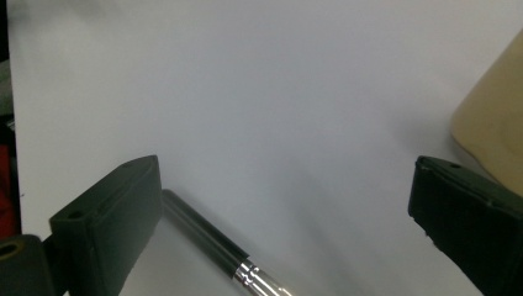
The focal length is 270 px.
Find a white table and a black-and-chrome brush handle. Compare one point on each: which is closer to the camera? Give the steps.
White table: at (278, 93), depth ≈ 23.3 cm
Black-and-chrome brush handle: at (216, 247), depth ≈ 16.0 cm
Depths: 16.0 < 23.3
Answer: black-and-chrome brush handle
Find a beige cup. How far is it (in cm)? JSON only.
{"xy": [490, 123], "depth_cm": 15.6}
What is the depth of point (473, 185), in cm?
6.4
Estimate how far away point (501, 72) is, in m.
0.14
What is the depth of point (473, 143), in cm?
17.4
